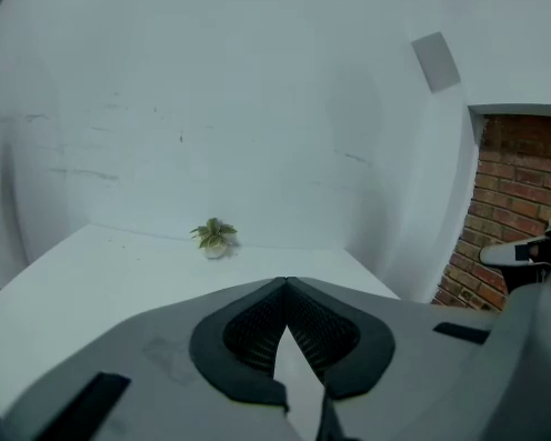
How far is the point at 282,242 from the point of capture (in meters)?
0.47

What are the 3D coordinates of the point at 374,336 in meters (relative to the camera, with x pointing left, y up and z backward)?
(-0.036, -0.045, -0.052)

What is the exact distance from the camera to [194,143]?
32.9 cm

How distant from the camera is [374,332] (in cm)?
5.4

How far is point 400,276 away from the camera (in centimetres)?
59.6

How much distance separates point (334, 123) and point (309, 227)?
0.30 m

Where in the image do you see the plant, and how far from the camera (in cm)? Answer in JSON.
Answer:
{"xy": [213, 237], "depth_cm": 34.9}

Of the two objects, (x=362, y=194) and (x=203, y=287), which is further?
(x=362, y=194)

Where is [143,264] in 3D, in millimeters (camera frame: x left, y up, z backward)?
(259, -95, -286)

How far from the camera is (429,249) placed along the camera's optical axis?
49.1cm

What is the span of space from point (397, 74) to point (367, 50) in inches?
5.90

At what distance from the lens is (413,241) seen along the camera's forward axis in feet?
1.82

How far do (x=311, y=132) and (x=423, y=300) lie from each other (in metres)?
0.78

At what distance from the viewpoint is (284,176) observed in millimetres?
408

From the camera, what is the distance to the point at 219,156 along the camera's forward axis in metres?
0.35

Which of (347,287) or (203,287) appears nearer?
(203,287)

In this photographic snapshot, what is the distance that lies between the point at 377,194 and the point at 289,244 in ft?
1.11
